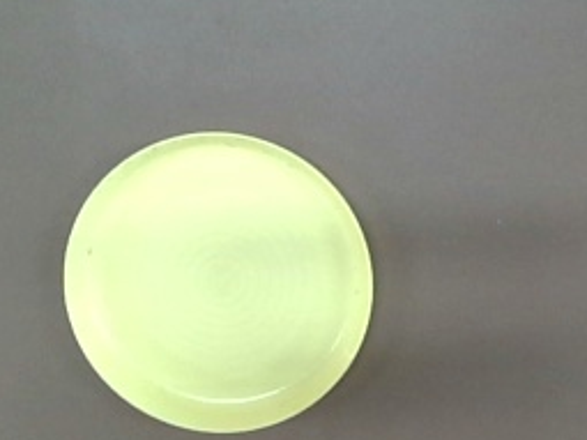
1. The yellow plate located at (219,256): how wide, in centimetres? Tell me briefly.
Side to side, the width of the yellow plate located at (219,256) is about 18.3 cm.
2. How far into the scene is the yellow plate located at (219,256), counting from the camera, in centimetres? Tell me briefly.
The depth of the yellow plate located at (219,256) is 54.4 cm.
